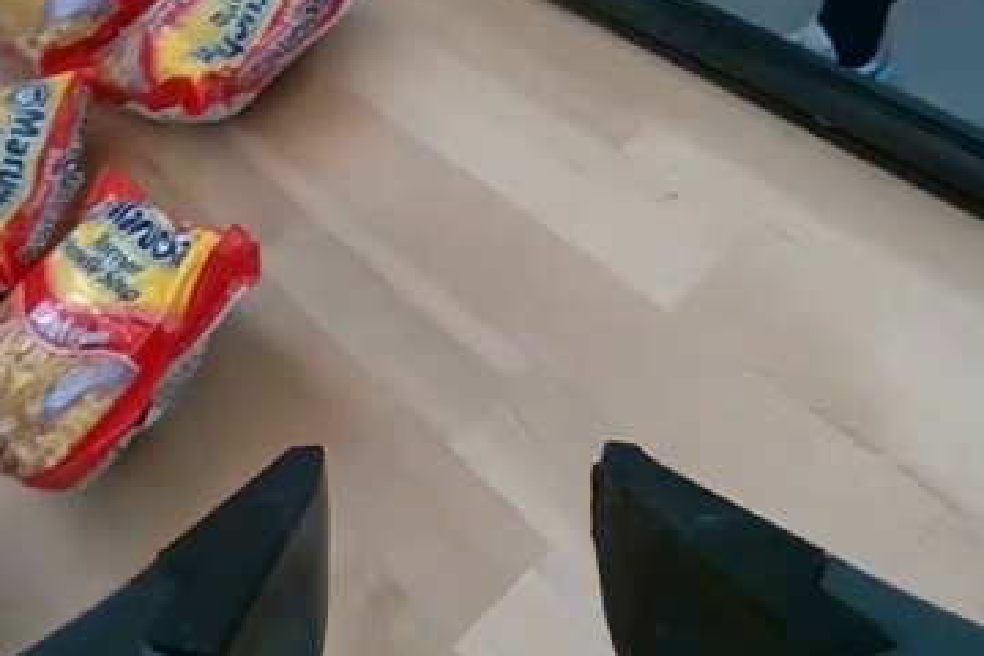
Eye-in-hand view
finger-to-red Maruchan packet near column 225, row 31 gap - 34 cm
